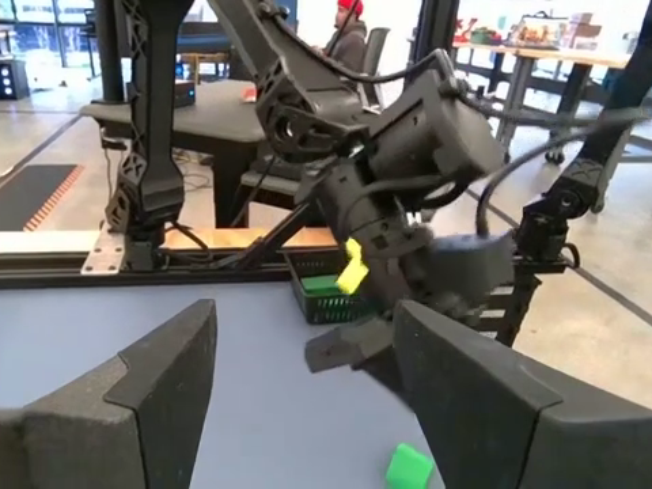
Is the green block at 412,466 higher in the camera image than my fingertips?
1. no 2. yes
1.
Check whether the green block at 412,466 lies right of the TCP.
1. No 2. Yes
2.
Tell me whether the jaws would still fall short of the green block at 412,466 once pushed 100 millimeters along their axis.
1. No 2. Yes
2.
